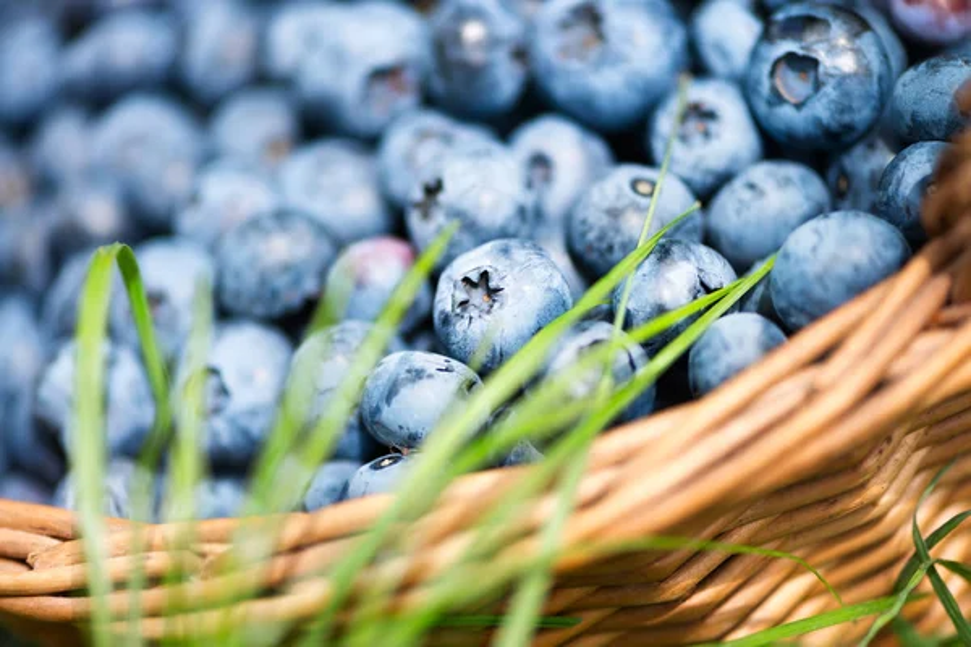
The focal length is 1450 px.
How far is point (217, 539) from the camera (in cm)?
11.5
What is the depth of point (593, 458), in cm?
11.1
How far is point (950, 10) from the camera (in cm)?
14.2
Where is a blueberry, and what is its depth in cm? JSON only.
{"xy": [241, 389], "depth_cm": 14.9}
